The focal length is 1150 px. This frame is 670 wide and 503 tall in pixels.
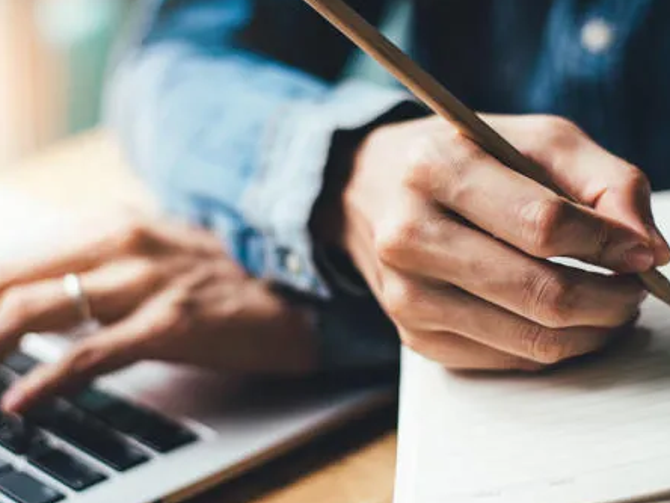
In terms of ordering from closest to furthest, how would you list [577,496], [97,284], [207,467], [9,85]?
[577,496] < [207,467] < [97,284] < [9,85]

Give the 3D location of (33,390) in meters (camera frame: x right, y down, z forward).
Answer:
(-0.15, 0.07, 0.58)

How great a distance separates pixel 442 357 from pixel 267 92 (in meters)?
0.29

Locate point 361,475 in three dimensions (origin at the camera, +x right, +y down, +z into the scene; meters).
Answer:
(0.01, 0.11, 0.57)

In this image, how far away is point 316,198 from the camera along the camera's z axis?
0.64 m

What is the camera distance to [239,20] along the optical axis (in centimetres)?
90

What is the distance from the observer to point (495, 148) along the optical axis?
0.48 metres

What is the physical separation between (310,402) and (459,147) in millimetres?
186

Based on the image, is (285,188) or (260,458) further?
(285,188)

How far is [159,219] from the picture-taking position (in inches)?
30.7

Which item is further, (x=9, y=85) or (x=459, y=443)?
(x=9, y=85)

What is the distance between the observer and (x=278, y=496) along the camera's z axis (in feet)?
1.81

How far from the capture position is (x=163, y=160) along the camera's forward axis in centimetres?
80

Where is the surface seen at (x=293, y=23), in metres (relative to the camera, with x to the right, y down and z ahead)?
(-0.03, -0.19, 0.95)

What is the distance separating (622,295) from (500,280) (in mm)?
49

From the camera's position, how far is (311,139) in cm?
65

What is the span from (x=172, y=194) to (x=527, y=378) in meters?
0.38

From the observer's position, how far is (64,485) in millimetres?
519

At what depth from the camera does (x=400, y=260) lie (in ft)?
1.66

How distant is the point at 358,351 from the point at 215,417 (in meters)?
0.09

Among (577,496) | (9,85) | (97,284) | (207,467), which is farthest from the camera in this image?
(9,85)

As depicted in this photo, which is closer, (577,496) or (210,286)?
(577,496)

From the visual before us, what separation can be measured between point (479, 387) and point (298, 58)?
522mm
